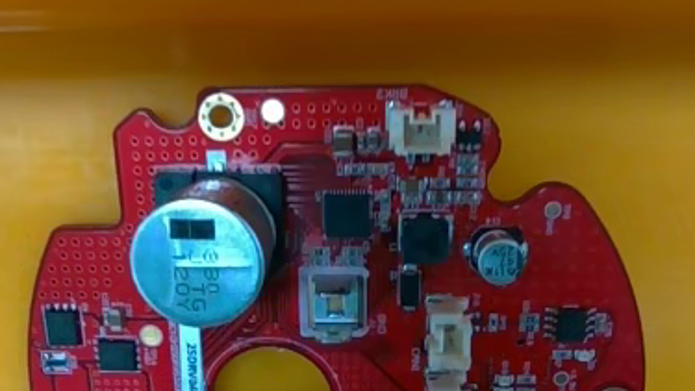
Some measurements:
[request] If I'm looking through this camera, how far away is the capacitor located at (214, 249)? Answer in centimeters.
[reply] ~8.7 cm
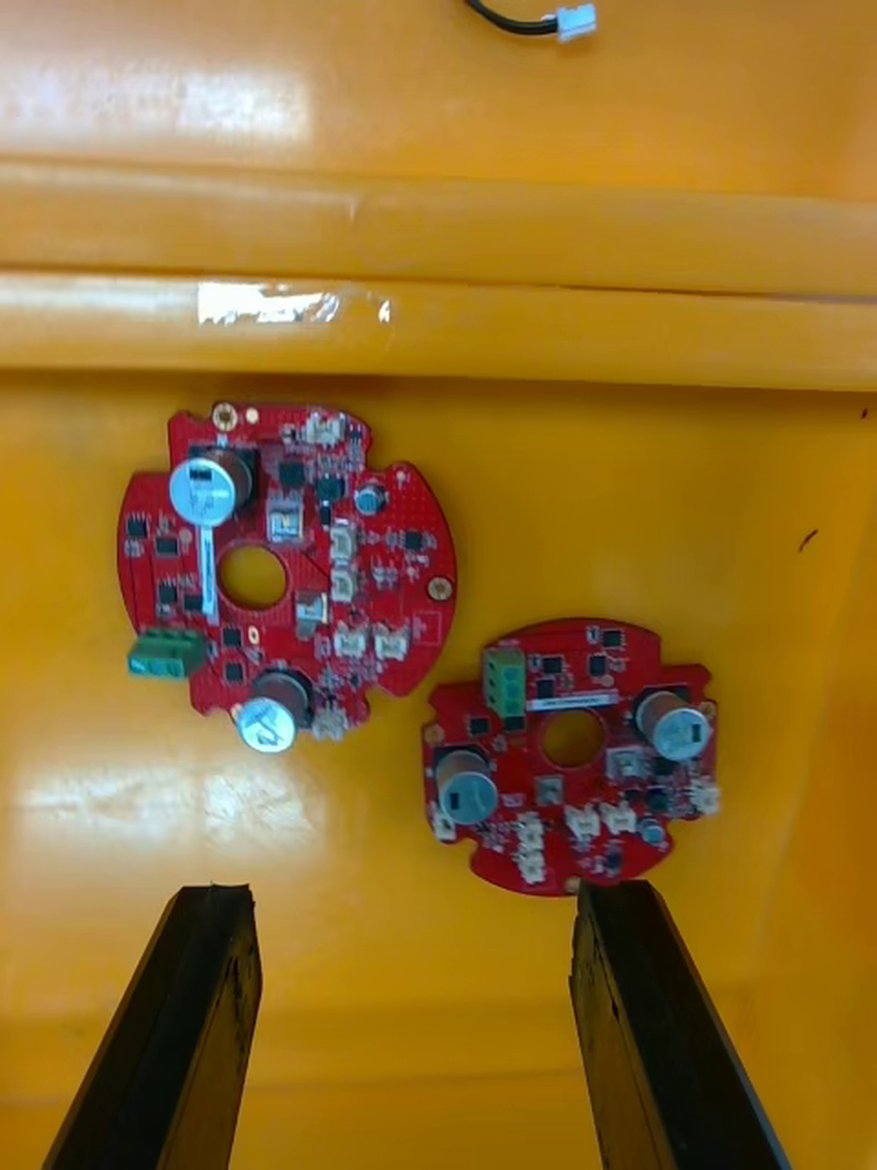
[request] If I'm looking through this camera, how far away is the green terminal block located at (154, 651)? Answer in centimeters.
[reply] ~18.8 cm
